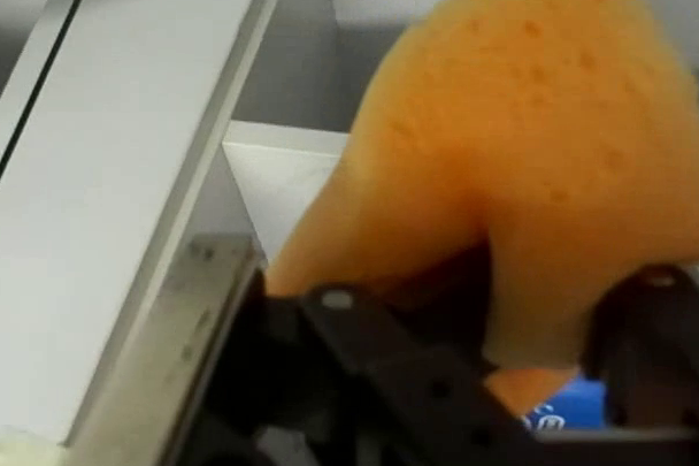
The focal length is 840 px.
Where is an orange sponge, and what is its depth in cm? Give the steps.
Position in the image: (546, 123)
Edges: (383, 58), (598, 309)
Apparent size = √((598 − 383)² + (309 − 58)²) = 330 px
Actual size ≈ 5.3 cm
Depth = focal length × actual size ÷ apparent size = 840 × 5.3 ÷ 330 = 13.5 cm
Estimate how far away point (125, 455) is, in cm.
8.8
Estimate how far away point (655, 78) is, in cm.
12.2
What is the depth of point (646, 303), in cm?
12.2
